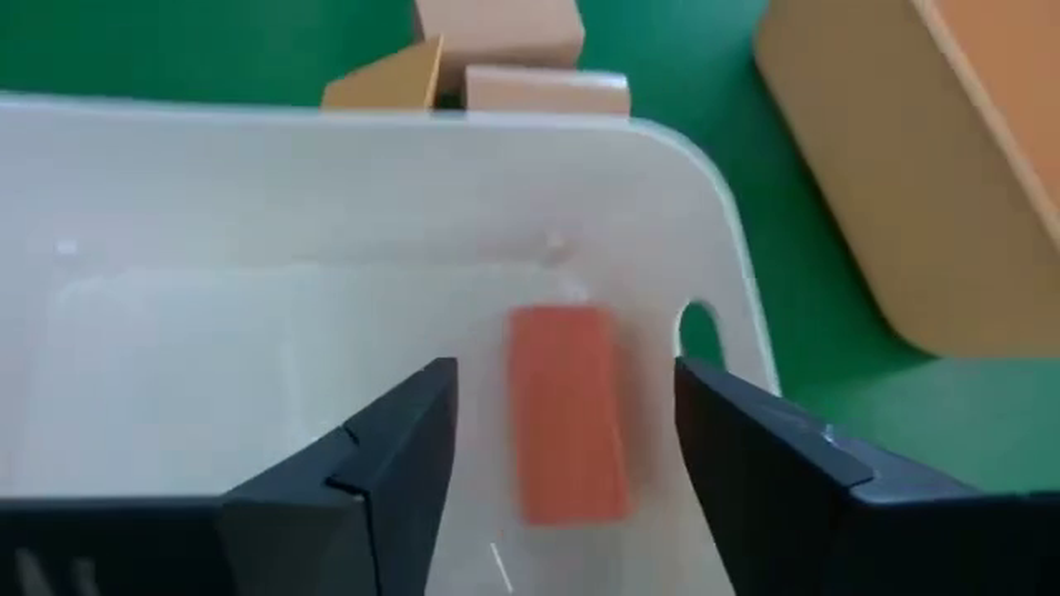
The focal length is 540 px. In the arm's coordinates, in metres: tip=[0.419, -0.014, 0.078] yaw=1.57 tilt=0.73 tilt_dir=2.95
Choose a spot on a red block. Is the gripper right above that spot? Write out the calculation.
Red block: pixel (567, 413)
Where the gripper would land: (536, 415)
Gap right in the image ≈ 0.008 m
Gap up in the image ≈ 0.001 m
Image right, in the arm's axes = (cos(yaw), sin(yaw)) = (cos(1.57), sin(1.57)) = (0.001, 1.000)
Image up, in the arm's axes = (-sin(yaw), cos(yaw)) = (-1.000, 0.001)
Move = gap right × image right + gap up × image up = 0.008 × (0.001, 1.000) + 0.001 × (-1.000, 0.001) = (-0.001, 0.008) m
Target = tip + move = (0.419, -0.014) + (-0.001, 0.008) = (0.418, -0.006) m
Length of the move = √((-0.001)² + 0.008²) = 0.008 m
Lined up (within 0.02 m)? 0.008 < 0.02, so yes
